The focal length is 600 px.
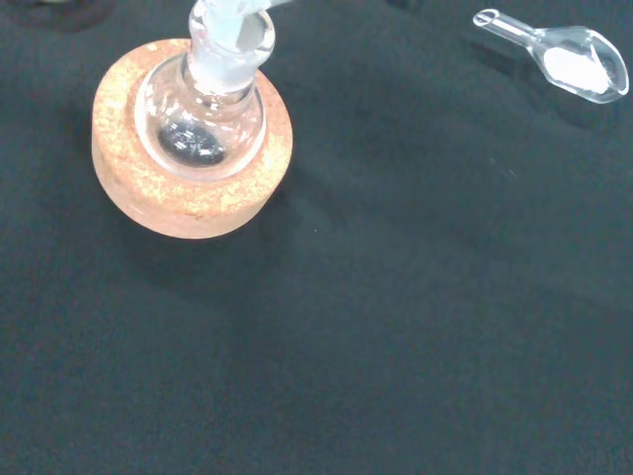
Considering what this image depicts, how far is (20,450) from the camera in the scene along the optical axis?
8.21 inches

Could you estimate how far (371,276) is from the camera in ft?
0.916

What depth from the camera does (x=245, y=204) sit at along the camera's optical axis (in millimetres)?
238

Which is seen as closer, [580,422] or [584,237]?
[580,422]

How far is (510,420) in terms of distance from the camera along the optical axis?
281 mm

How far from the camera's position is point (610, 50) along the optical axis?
37.0cm

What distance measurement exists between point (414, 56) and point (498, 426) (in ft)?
0.641

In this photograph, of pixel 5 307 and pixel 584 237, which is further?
pixel 584 237

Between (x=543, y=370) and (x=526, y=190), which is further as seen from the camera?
(x=526, y=190)

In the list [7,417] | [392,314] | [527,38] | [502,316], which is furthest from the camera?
[527,38]

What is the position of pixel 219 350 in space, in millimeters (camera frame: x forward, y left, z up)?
(243, 40, -45)

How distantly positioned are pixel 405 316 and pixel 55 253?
15.1cm

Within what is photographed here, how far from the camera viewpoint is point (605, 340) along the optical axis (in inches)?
12.45

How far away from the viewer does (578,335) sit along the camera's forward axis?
311 millimetres

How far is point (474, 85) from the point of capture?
1.120ft

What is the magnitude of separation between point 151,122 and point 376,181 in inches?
4.51

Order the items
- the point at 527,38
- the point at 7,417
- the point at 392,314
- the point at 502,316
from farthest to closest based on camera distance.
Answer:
the point at 527,38 → the point at 502,316 → the point at 392,314 → the point at 7,417

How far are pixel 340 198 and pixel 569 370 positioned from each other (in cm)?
14.2

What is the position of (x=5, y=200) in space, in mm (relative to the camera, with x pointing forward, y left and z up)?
(233, 120, 15)

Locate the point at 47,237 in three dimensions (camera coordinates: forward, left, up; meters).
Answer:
(0.234, 0.104, 0.000)

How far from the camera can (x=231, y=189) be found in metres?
0.237

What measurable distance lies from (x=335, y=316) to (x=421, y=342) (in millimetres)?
43

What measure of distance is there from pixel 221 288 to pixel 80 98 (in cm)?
10.0
